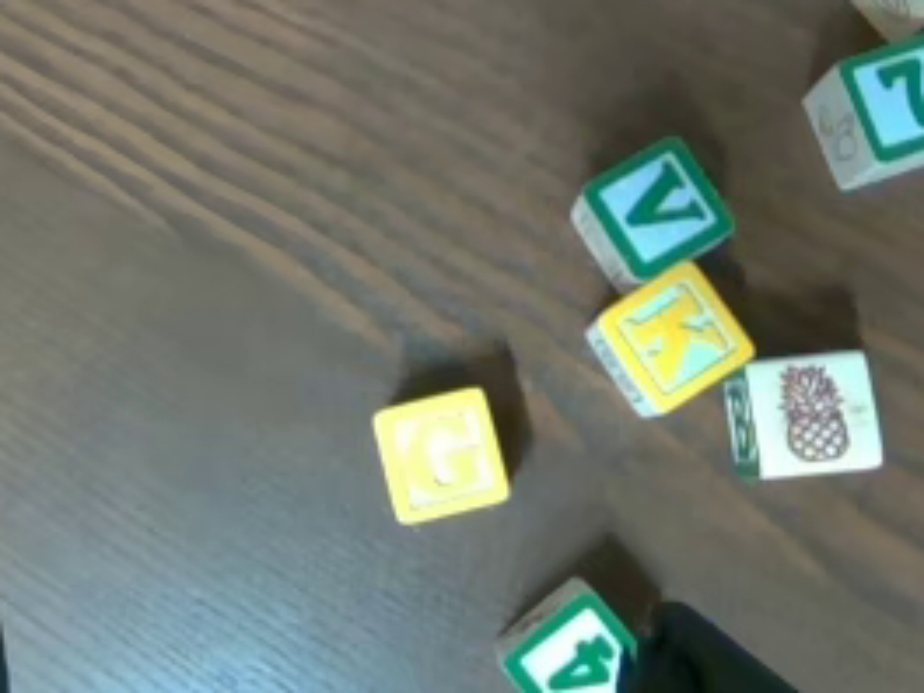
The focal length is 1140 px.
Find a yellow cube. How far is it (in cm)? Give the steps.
Location: (666, 337)
Edge pixels: (615, 376), (723, 304)
Apparent span = sqrt((723 - 615)^2 + (376 - 304)^2) = 130 px
Actual span ≈ 3.3 cm
Distance from the camera = focal length * actual span / apparent span = 1140 * 3.3 / 130 = 28.9 cm
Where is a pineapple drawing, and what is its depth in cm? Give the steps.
Location: (806, 386)
Edge pixels: (803, 364), (823, 460)
Apparent span = sqrt((823 - 803)^2 + (460 - 364)^2) = 98 px
Actual span ≈ 2.4 cm
Distance from the camera = focal length * actual span / apparent span = 1140 * 2.4 / 98 = 27.9 cm
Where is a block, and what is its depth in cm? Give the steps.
Location: (652, 218)
Edge pixels: (621, 167), (677, 264)
Apparent span = sqrt((677 - 621)^2 + (264 - 167)^2) = 112 px
Actual span ≈ 2.9 cm
Distance from the camera = focal length * actual span / apparent span = 1140 * 2.9 / 112 = 29.5 cm
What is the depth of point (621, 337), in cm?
29.6
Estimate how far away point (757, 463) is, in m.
0.29
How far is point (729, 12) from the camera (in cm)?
33.7
